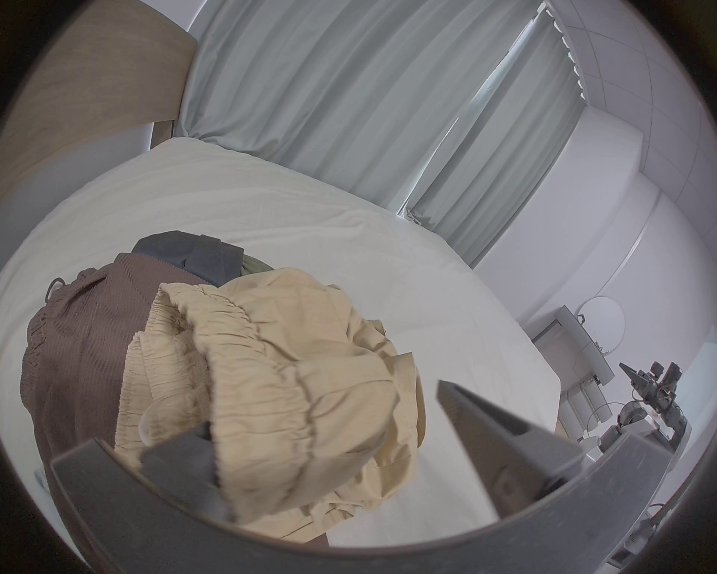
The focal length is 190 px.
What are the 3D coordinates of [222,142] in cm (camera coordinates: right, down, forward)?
(-64.7, -69.2, 66.5)

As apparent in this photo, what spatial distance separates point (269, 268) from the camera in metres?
0.266

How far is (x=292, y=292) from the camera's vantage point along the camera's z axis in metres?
0.163

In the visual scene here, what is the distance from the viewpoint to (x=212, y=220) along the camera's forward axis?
30.4cm

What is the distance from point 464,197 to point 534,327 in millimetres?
1649

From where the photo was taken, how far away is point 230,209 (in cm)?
35.7

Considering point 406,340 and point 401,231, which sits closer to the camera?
point 406,340

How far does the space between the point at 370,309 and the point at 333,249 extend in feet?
0.600

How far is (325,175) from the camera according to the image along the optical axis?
1011 mm

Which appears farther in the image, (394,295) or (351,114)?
(351,114)

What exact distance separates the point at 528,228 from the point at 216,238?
2.540 metres

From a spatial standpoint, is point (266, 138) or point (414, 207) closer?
point (266, 138)

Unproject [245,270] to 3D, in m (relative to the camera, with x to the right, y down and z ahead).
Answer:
(-0.145, -0.022, 0.227)

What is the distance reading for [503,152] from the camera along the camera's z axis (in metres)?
1.138

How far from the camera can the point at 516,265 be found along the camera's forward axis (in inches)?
69.91

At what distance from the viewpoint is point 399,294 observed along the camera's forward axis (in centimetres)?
45.8

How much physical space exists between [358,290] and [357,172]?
0.961m

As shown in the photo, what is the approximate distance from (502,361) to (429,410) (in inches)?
16.20

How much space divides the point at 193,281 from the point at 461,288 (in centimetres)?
87.4

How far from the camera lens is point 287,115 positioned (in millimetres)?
691

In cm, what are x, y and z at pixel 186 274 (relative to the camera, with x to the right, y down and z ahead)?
(-17.7, -1.4, 15.8)

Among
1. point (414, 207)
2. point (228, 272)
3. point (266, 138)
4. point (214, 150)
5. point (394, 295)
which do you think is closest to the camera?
point (228, 272)

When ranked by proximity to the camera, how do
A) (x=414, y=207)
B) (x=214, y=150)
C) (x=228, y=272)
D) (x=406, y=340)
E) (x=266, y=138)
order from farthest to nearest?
(x=414, y=207), (x=266, y=138), (x=214, y=150), (x=406, y=340), (x=228, y=272)
